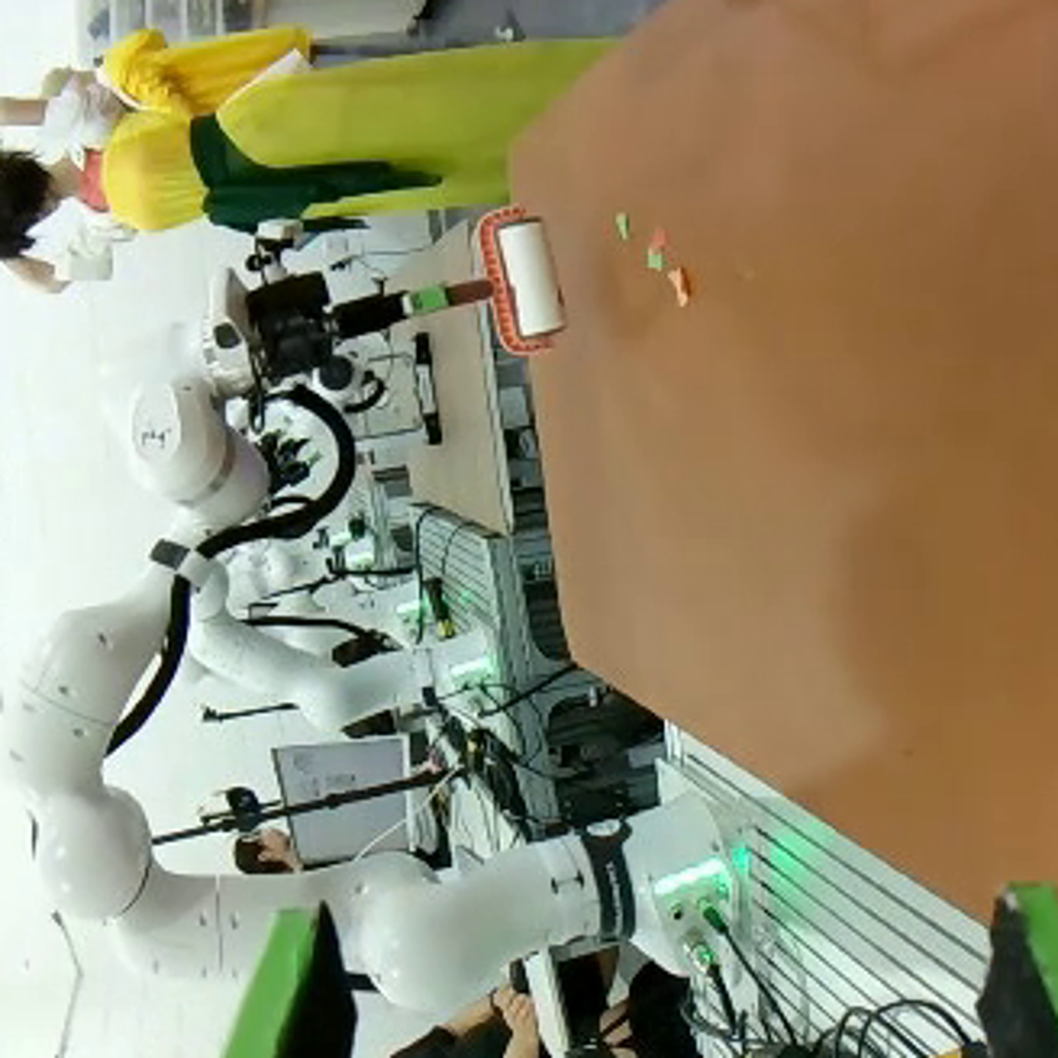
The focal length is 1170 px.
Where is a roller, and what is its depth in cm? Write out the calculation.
Pixel: (527, 301)
Edges: (503, 211), (538, 349)
Apparent size = √((538 - 503)² + (349 - 211)²) = 142 px
Physical size ≈ 13.3 cm
Distance = focal length × physical size / apparent size = 1170 × 13.3 / 142 = 109.6 cm
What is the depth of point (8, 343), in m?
3.868
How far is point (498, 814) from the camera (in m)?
2.681
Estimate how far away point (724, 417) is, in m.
0.860
